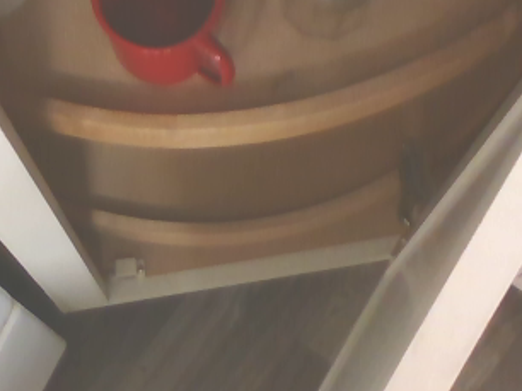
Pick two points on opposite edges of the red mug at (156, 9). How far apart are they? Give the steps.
Physical size ≈ 8.6 cm
Edges: (98, 17), (223, 1)
Apparent size = √((223 - 98)² + (17 - 1)²) = 126 px
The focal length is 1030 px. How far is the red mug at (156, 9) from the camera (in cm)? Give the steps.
Depth = focal length × physical size / apparent size = 1030 × 8.6 / 126 = 70.3 cm
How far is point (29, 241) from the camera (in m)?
0.799
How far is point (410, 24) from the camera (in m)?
0.738
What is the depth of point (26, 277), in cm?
100.3
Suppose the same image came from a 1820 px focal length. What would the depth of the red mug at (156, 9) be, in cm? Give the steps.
Depth = focal length × physical size / apparent size = 1820 × 8.6 / 126 = 124.2 cm
